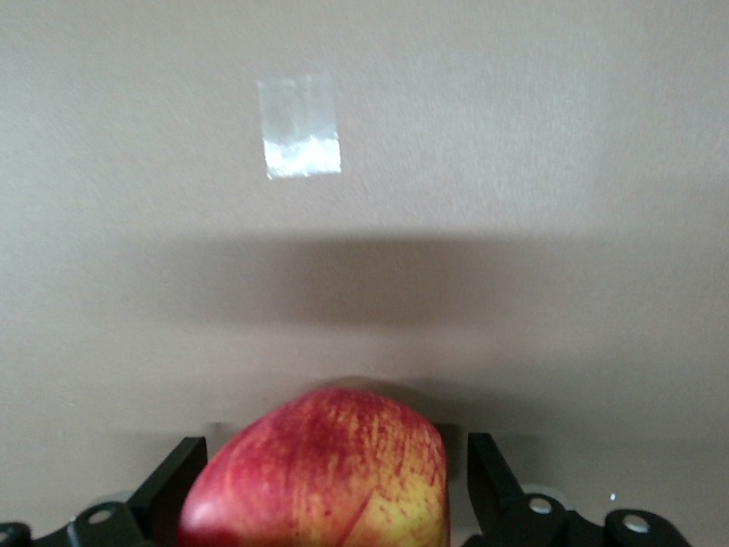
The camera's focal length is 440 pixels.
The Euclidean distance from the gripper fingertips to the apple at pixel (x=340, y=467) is 6.8 centimeters.
